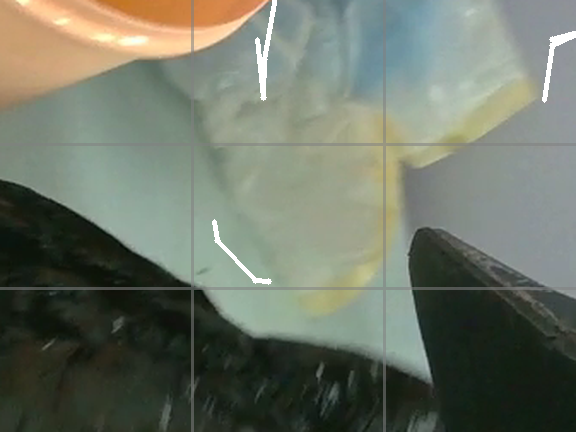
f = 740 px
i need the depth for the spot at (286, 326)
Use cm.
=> About 68.3 cm from the camera.
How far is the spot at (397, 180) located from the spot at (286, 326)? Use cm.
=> That's roughly 16.6 cm.
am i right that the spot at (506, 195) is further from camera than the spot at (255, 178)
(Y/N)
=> Y
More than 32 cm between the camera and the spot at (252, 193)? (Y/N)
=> Y
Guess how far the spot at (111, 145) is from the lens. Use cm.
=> It's roughly 54.1 cm from the lens.
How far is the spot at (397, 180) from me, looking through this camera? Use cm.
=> Maybe 65.7 cm.
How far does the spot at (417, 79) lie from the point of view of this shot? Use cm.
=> I'd estimate 68.7 cm.
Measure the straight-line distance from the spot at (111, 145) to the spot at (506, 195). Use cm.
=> Estimated: 49.7 cm.
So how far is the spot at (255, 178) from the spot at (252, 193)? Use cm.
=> Looks like 1.4 cm.
